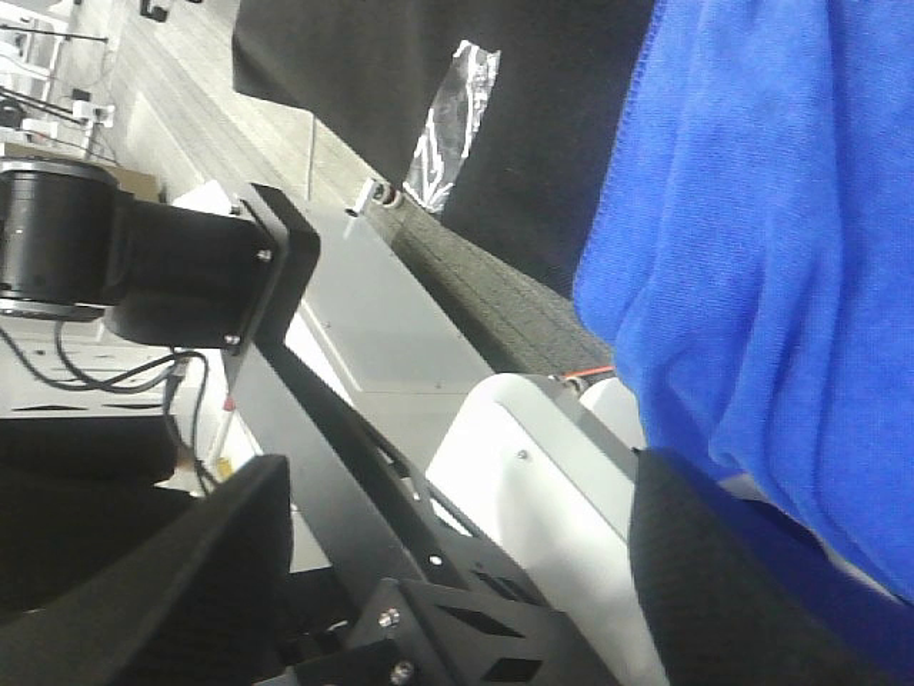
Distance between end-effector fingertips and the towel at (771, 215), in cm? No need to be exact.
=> 19
